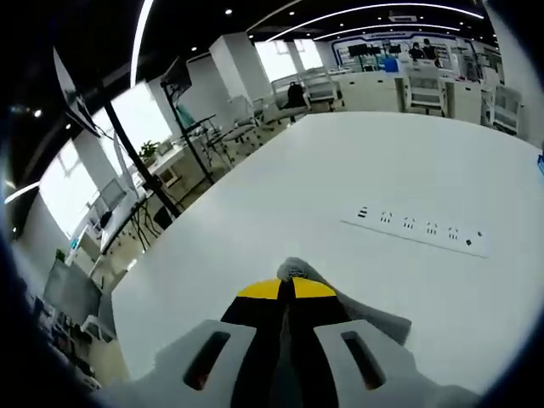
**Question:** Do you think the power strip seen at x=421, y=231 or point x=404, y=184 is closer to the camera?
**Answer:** The power strip seen at x=421, y=231.

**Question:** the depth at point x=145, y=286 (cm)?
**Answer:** Roughly 31.4 centimeters.

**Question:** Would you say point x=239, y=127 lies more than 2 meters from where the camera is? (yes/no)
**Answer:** Yes.

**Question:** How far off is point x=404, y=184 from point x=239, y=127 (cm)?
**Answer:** roughly 304.7 centimeters

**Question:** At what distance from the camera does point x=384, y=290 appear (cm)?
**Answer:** Around 17.9 centimeters.

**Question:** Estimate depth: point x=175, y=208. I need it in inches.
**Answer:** Around 28.0 inches.

